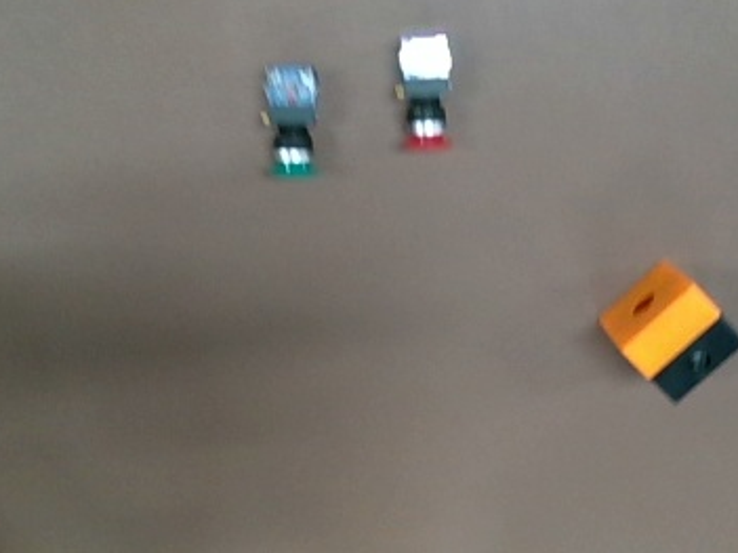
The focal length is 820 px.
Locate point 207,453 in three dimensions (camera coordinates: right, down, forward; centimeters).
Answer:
(-13.8, 15.2, 70.3)

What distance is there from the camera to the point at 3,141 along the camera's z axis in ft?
2.091

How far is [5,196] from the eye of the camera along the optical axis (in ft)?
2.128

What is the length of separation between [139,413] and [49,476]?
4.01 inches

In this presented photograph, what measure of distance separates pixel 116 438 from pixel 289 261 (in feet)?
0.712

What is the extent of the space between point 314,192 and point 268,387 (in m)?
0.170

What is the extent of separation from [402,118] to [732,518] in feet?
1.530

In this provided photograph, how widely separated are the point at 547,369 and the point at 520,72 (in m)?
0.242

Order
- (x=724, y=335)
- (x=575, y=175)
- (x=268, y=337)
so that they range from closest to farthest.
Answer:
(x=724, y=335), (x=575, y=175), (x=268, y=337)

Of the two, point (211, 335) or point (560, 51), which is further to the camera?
point (211, 335)

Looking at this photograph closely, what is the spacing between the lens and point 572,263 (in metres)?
0.650

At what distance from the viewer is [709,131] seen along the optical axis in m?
0.617

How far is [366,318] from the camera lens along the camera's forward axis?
667mm

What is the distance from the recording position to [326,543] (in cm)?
72.5

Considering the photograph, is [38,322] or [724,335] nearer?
[724,335]

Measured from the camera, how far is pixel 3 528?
726 millimetres

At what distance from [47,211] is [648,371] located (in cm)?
47.5

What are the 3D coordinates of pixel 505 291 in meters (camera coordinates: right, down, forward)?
(0.112, 0.012, 0.658)

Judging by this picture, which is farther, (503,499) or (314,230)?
(503,499)

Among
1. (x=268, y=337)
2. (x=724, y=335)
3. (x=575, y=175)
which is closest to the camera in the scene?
(x=724, y=335)

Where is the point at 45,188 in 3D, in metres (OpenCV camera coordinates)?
(-0.246, -0.066, 0.646)

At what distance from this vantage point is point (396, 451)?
69.9 centimetres

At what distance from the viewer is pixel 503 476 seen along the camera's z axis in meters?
0.704
